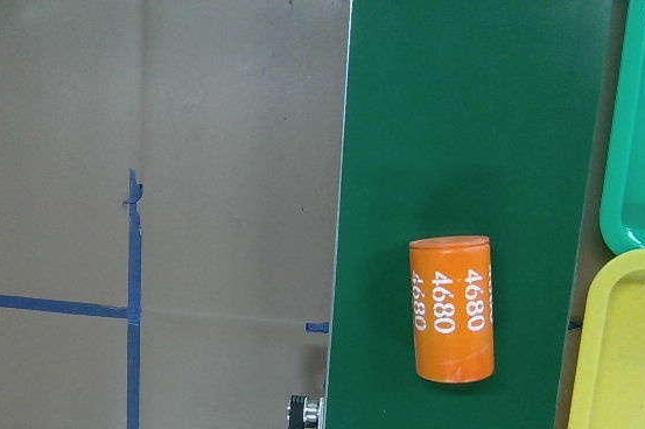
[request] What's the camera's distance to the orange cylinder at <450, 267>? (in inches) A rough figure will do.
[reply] 12 in.
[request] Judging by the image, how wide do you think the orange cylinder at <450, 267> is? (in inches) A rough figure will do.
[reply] 2 in.
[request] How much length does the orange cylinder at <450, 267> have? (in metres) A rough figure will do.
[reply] 0.09 m.
